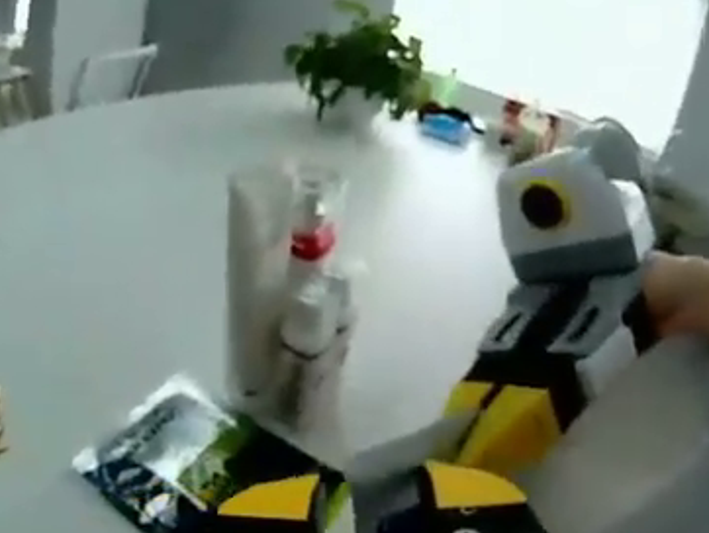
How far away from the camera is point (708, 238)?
164.0 cm

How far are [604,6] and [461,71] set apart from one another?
3.108 ft

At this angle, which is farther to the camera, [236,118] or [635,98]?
[635,98]

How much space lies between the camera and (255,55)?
263.1cm

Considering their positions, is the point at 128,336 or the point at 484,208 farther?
the point at 484,208

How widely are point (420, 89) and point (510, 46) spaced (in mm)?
1407

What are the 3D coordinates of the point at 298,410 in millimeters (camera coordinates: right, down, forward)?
(-38, 97, 269)

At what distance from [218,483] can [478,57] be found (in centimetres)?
240.4

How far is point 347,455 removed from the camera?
27.4 cm

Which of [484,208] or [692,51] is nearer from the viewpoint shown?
[484,208]

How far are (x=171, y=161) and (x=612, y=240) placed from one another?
683 mm

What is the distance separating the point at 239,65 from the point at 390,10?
1.174 meters

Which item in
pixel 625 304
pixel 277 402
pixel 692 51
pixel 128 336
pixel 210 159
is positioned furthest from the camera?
pixel 692 51

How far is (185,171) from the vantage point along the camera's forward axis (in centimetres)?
63.7

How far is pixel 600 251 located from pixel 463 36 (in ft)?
7.701

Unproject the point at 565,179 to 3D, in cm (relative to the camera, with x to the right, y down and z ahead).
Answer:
(10.1, -4.2, 17.9)

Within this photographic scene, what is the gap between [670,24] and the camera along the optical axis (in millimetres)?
1458

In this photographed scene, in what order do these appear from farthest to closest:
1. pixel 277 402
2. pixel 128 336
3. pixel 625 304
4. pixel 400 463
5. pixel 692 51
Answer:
1. pixel 692 51
2. pixel 128 336
3. pixel 277 402
4. pixel 625 304
5. pixel 400 463

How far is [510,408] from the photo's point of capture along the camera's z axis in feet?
0.443

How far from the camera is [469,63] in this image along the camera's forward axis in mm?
2116

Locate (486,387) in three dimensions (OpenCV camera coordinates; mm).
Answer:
(56, 51, 164)

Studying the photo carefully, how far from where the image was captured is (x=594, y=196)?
6.76 inches

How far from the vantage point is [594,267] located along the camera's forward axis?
18.3 cm
